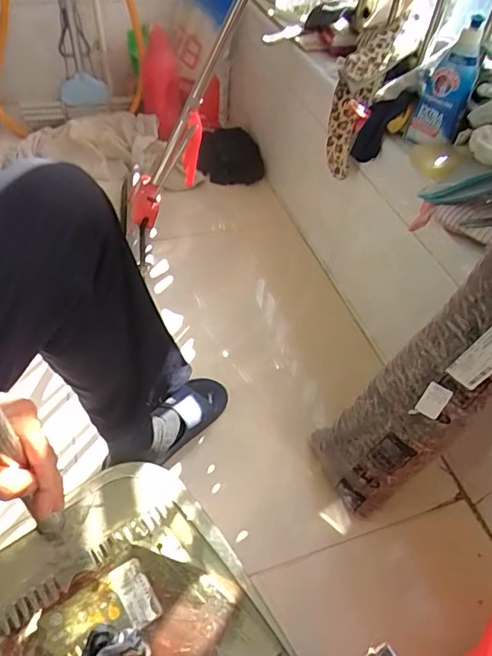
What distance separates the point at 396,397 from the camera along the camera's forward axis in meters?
0.656

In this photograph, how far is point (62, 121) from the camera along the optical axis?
1382mm

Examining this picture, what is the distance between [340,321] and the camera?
4.744 ft

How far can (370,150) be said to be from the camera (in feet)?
2.781

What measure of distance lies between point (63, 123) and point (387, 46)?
94.0cm

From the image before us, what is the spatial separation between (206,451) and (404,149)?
1.979ft

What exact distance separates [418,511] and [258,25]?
3.721 ft

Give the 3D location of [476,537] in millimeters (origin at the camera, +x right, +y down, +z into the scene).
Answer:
(364, 331, 742)

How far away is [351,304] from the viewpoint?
1.039 metres

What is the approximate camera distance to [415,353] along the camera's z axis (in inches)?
25.14

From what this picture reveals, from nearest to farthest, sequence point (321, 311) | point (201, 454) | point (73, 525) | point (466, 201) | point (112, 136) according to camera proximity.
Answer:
point (73, 525) < point (466, 201) < point (201, 454) < point (112, 136) < point (321, 311)

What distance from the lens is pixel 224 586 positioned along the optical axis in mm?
519

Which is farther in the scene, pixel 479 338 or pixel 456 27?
pixel 456 27

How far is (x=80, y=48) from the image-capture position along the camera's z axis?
134.5 centimetres

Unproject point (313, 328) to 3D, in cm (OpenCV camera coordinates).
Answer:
(21.9, 0.1, 152.0)

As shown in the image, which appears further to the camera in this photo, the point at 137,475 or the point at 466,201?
the point at 466,201

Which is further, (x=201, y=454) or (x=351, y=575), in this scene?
(x=201, y=454)

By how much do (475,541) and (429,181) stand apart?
56.7cm

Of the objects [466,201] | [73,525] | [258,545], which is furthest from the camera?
[258,545]

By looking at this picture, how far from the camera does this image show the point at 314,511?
762 millimetres

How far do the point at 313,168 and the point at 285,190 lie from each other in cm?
18.0

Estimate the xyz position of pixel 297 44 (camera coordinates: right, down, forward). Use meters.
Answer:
(0.112, -0.616, 1.028)

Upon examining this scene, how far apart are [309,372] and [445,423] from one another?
1.015 meters
